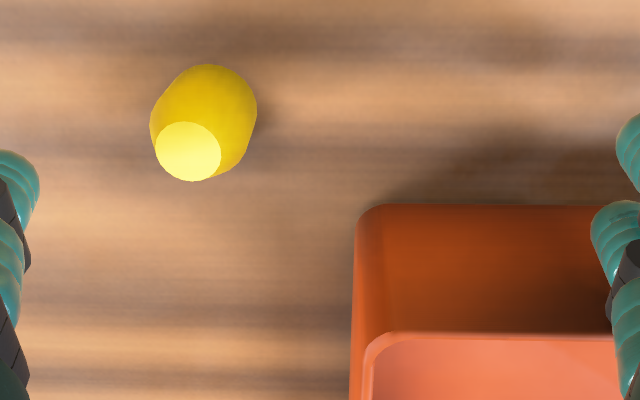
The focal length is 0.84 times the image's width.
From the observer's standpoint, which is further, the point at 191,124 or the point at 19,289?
the point at 191,124

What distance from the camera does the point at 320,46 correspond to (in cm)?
14.8

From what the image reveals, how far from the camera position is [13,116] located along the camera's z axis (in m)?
0.161

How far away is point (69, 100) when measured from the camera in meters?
0.158

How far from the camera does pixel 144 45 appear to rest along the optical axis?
0.149 meters

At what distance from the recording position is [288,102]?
156 millimetres

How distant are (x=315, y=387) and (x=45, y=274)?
109mm

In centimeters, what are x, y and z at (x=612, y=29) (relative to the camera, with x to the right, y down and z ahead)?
(7.8, -4.5, 14.4)

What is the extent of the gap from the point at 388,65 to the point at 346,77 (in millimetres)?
12

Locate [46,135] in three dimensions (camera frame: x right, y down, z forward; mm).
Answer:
(-82, -19, 163)

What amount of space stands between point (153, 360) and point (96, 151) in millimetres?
89

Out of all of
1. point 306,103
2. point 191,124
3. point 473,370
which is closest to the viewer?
point 191,124

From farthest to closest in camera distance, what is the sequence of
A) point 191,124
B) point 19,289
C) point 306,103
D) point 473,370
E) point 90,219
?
point 473,370 → point 90,219 → point 306,103 → point 191,124 → point 19,289

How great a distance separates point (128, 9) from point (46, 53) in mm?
28

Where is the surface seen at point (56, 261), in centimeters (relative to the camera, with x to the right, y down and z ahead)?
(-9.1, 2.1, 18.7)

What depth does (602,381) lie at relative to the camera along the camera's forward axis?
0.671 ft

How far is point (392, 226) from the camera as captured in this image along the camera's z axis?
0.156 metres

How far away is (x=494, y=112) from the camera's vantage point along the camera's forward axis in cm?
15.6

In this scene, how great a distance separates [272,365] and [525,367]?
95mm

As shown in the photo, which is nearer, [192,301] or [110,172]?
[110,172]

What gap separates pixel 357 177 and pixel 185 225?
59 mm

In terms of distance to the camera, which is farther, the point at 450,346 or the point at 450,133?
the point at 450,346

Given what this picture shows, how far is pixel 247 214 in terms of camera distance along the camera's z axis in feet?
0.577
